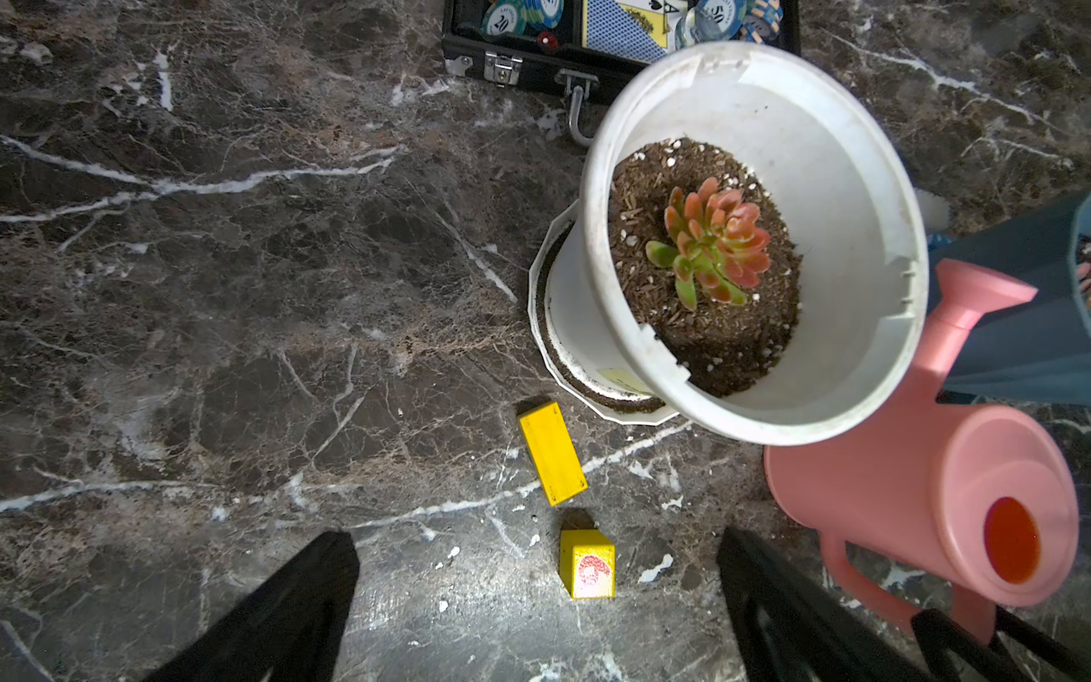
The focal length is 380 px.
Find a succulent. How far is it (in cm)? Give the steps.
Location: (721, 257)
Endpoints: (682, 304), (739, 192)
Size in the image = sqrt((739 - 682)^2 + (304 - 192)^2) = 126 px
Physical size: about 6.1 cm
Depth = focal length * physical size / size in the image = 380 * 6.1 / 126 = 18.4 cm
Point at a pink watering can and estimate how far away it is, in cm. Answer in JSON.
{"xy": [945, 486], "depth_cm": 19.0}
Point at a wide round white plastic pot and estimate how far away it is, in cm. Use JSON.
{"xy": [736, 95], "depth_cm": 18.8}
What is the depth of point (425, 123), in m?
0.285
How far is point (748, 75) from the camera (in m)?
0.178
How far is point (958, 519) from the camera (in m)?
0.187
